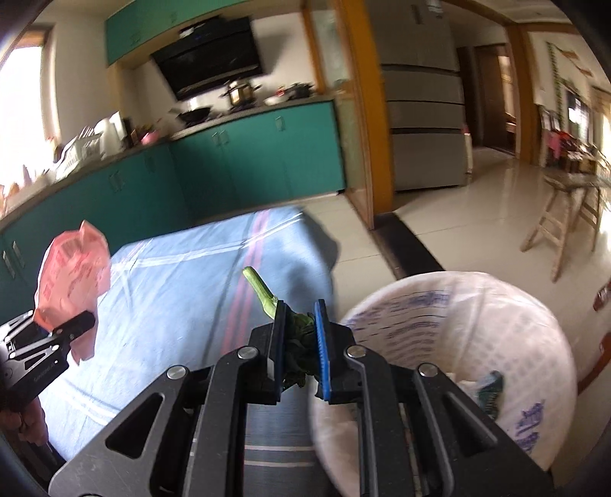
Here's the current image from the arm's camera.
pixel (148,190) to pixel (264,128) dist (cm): 90.9
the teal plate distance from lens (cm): Teal plate not found
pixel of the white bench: White bench not visible
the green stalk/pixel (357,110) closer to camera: green stalk
